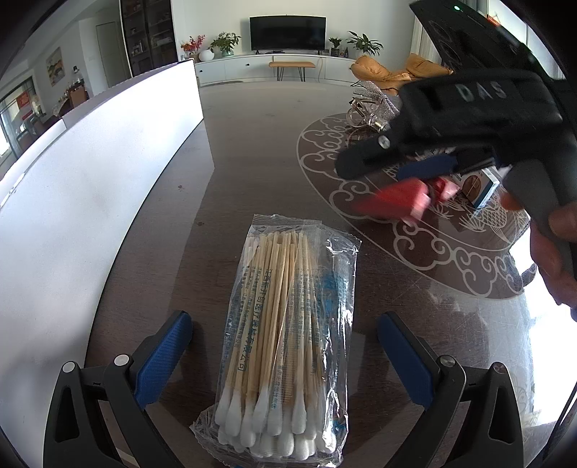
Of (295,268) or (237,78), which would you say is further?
(237,78)

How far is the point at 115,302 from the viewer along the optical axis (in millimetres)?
125

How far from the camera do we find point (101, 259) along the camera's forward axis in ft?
0.418

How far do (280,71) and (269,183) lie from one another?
2.700 m

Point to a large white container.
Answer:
(90, 179)

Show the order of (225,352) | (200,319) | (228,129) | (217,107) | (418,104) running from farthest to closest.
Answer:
(217,107) > (228,129) > (200,319) > (225,352) > (418,104)

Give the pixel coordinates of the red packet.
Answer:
(392, 200)

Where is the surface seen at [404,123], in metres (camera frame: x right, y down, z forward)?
(0.049, -0.052, 0.070)

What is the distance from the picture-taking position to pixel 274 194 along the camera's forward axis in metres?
0.181

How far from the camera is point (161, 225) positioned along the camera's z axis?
0.540 feet

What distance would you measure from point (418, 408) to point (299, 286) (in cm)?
10.4

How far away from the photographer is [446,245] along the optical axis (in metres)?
0.151

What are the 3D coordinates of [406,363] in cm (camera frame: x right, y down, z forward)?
(5.4, 5.0, 7.8)

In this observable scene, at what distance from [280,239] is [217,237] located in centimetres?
6.1

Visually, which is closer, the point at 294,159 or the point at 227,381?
the point at 227,381

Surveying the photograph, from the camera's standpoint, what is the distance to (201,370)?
0.342 ft

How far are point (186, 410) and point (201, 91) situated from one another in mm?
607

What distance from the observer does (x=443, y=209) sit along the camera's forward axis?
175mm

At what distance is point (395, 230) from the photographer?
0.523ft
